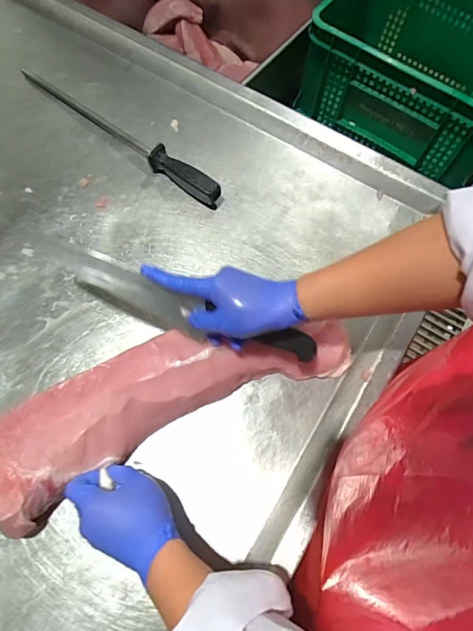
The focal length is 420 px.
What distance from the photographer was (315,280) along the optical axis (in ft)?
1.375

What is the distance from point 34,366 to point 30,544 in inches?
8.21

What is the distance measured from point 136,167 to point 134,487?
0.464 metres

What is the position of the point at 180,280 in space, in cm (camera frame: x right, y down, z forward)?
(-6.2, -3.9, 46.0)

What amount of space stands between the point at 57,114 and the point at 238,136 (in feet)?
0.965

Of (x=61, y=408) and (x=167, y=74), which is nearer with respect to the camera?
(x=61, y=408)

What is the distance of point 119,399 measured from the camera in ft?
1.557

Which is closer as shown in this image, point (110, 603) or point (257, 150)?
point (110, 603)

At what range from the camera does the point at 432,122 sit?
0.955 m

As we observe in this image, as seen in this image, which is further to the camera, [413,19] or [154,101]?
[413,19]

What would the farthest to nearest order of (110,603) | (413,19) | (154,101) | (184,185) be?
1. (413,19)
2. (154,101)
3. (184,185)
4. (110,603)

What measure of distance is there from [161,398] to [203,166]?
0.371 m

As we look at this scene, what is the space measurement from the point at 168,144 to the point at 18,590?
0.622 m

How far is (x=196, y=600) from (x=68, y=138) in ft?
2.122

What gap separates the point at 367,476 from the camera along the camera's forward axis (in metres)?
0.348

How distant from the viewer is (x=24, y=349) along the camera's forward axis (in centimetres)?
55.5

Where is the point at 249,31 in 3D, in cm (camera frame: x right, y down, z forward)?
(4.4, -97.4, 143.1)

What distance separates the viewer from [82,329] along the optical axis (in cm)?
56.6

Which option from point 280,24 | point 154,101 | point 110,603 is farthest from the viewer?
point 280,24

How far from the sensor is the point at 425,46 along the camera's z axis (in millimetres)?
1157

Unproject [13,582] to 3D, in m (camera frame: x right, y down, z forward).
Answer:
(-0.248, 0.297, 0.464)

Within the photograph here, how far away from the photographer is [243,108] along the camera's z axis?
0.680m

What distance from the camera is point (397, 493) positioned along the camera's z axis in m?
0.299
